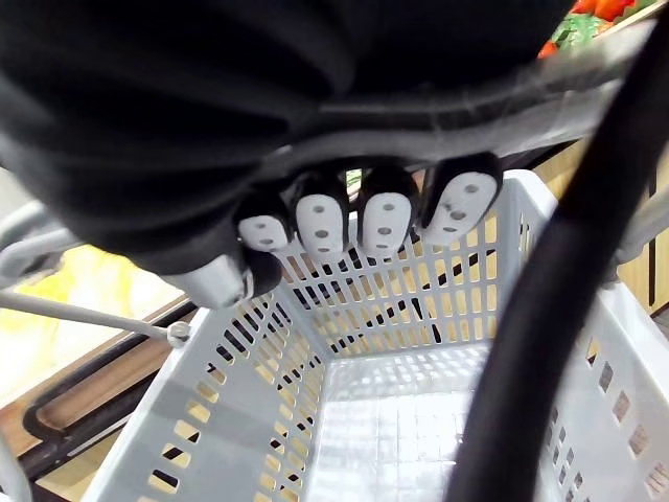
Is the camera more than 25 centimeters away from the spot at [408, 407]? Return JSON.
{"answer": true}
Is the camera more than 20 centimeters away from the spot at [322, 473]? Return JSON.
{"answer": true}
Is the camera more than 70 centimeters away from the spot at [422, 319]? Return JSON.
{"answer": false}
Is the camera more than 10 centimeters away from the spot at [146, 173]? Return JSON.
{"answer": false}
Is the camera more than 4 centimeters away from the spot at [569, 51]? Return JSON.
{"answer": true}
Is the camera more than 36 centimeters away from the spot at [188, 386]? Return JSON.
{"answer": false}
